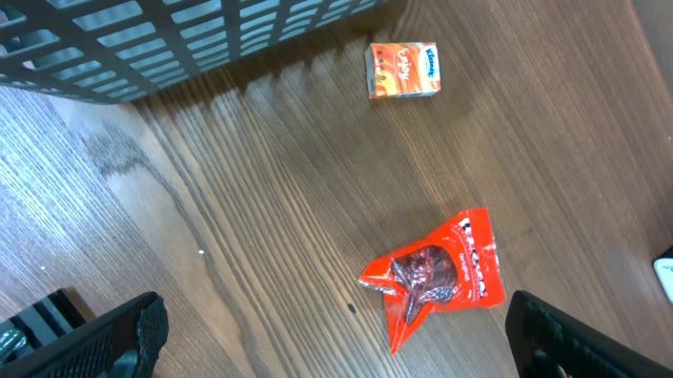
the small orange box seen at (403, 63) length estimate - 7.7 cm
the small orange box seen at (403, 63) width - 5.2 cm
